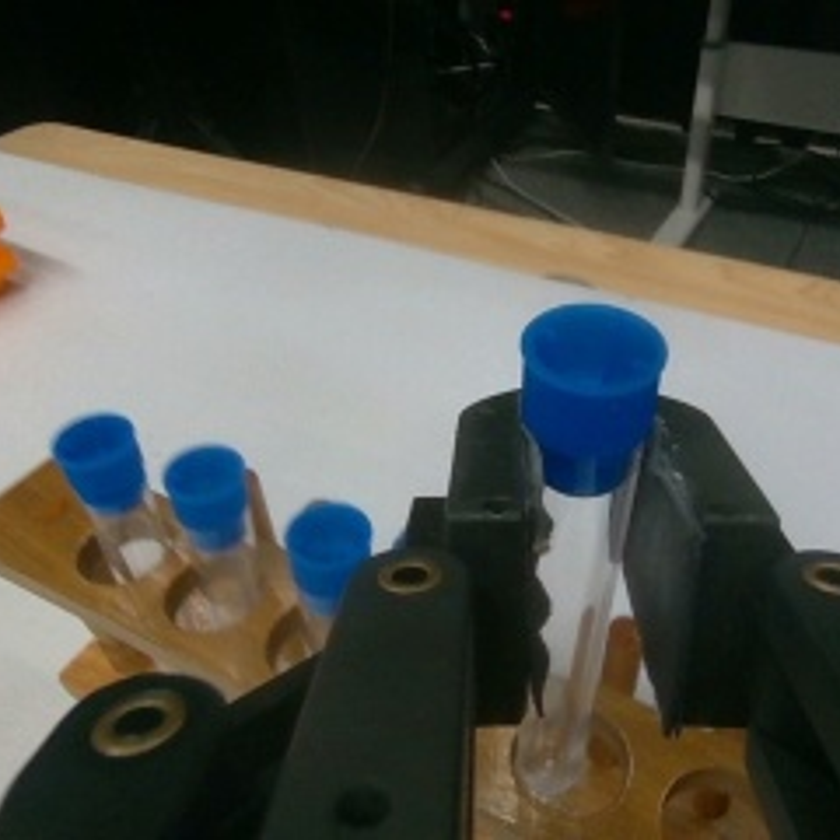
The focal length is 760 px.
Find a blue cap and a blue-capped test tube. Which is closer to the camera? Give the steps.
Blue cap: pixel (593, 351), depth ≈ 7.3 cm
Blue-capped test tube: pixel (201, 477), depth ≈ 15.6 cm
Comparison: 7.3 < 15.6
Closer: blue cap
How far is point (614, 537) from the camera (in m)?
0.09
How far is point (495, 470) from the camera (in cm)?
7.9
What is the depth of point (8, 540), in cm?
19.0
